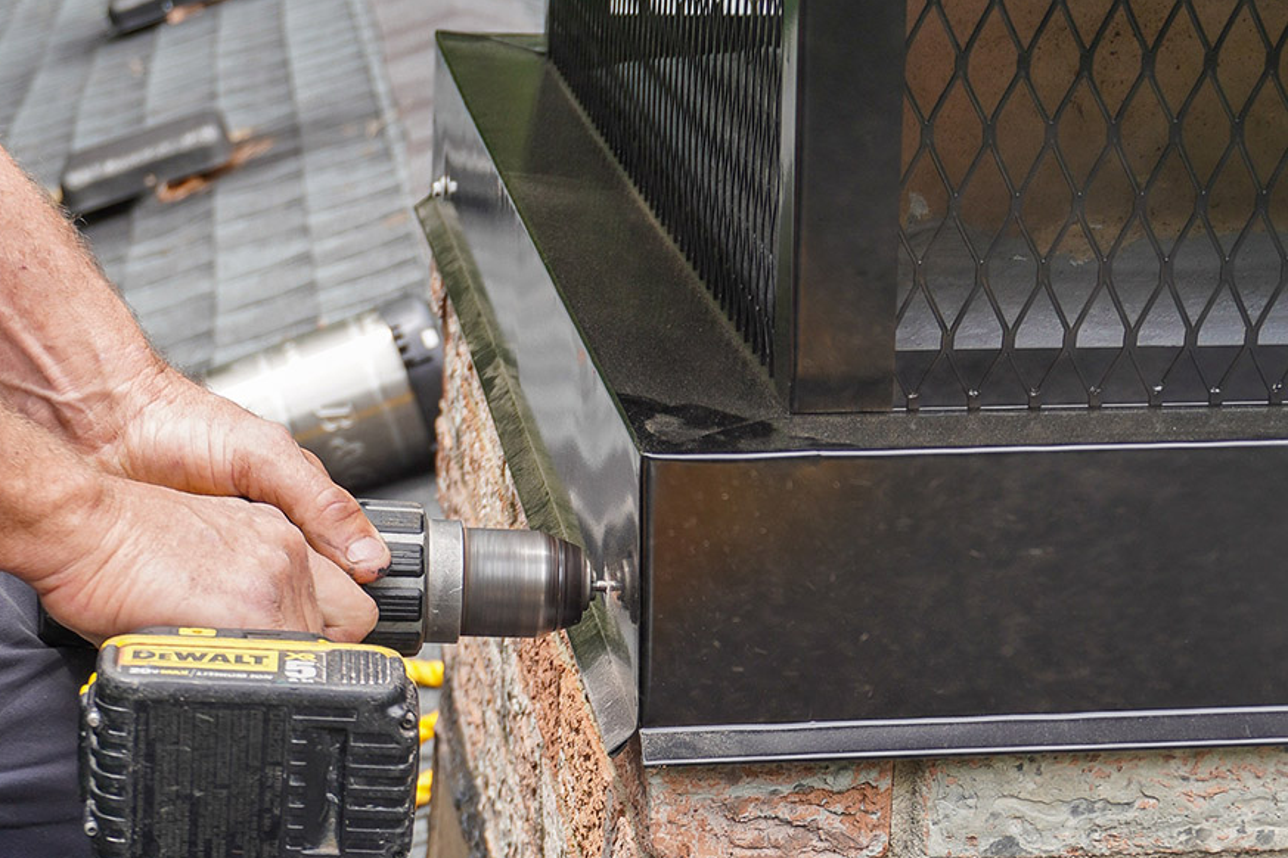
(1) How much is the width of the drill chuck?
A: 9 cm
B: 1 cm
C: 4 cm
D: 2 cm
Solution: C
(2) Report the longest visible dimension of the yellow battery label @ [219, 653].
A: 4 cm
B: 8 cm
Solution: B
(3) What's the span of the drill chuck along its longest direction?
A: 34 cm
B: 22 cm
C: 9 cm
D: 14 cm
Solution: C
